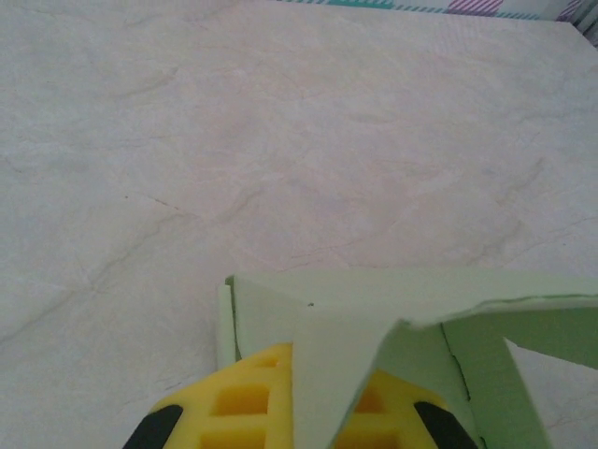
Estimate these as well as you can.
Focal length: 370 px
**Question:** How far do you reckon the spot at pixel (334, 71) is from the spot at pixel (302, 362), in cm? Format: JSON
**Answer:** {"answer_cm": 33.3}

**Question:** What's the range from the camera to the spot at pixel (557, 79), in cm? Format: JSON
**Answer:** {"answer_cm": 44.0}

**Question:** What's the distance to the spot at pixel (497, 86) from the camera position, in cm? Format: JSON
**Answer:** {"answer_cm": 40.4}

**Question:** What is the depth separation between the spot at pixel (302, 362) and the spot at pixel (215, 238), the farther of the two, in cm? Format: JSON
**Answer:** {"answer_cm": 16.0}

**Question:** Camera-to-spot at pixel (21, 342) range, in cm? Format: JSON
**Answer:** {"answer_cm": 18.5}

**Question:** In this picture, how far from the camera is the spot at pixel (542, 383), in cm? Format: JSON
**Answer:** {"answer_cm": 23.1}

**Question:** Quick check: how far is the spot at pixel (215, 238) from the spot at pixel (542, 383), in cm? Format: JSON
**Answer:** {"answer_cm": 22.9}

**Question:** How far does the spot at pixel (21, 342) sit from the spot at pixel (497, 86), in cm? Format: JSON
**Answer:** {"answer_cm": 47.7}

